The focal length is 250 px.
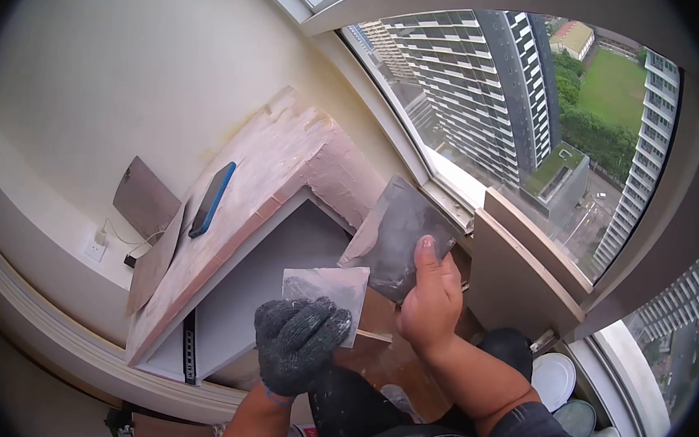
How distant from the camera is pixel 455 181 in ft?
4.89

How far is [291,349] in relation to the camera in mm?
237

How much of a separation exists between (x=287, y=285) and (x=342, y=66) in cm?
60.3

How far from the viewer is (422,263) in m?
0.23

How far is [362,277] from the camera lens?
0.27 metres

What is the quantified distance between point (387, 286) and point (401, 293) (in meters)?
0.02

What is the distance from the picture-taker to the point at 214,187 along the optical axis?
1.524 ft

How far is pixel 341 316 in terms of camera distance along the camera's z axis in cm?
25.0

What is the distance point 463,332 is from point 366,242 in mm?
756

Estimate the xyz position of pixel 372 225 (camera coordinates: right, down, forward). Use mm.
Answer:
(25, 8, 266)

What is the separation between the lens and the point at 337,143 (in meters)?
0.31

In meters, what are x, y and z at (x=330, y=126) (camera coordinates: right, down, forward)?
(-0.024, -0.119, 0.312)

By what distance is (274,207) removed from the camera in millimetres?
315

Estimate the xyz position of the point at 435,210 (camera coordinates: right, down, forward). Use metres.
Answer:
(0.082, -0.008, 0.235)

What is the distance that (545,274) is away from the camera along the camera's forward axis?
0.34 m

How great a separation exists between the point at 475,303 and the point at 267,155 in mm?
755
